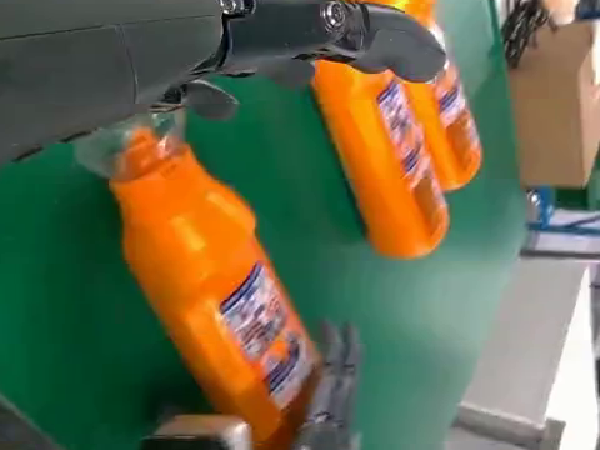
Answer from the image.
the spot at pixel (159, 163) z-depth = 281 mm
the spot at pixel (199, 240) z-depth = 294 mm
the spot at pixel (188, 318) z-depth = 304 mm
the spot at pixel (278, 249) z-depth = 438 mm
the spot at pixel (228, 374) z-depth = 320 mm
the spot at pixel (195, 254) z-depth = 294 mm
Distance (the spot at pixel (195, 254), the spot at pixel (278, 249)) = 149 mm
